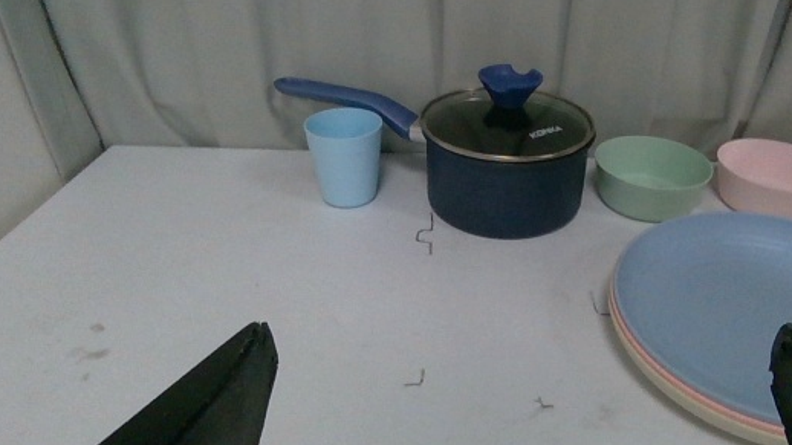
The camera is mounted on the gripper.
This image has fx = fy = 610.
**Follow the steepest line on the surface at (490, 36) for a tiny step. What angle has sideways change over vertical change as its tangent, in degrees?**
5°

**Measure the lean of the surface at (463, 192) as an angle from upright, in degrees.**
4°

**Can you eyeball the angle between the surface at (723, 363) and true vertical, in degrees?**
89°

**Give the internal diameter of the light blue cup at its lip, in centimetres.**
6.9 cm

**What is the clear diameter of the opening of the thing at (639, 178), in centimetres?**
11.0 cm

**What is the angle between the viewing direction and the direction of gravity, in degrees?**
56°

